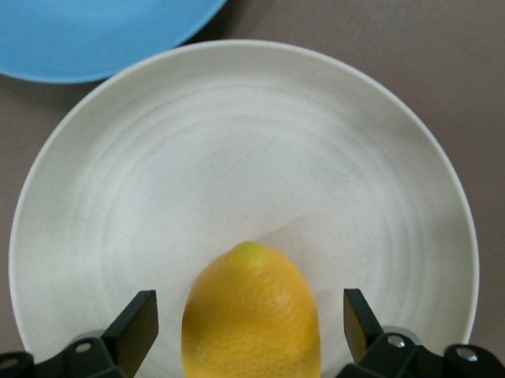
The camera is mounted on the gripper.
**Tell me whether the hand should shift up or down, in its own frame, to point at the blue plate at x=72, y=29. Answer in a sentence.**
Go up.

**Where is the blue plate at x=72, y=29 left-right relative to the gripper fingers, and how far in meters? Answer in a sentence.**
I'd say 0.091 m to the left.

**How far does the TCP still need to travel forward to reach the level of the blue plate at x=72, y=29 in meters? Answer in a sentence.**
The blue plate at x=72, y=29 is 0.017 m ahead.

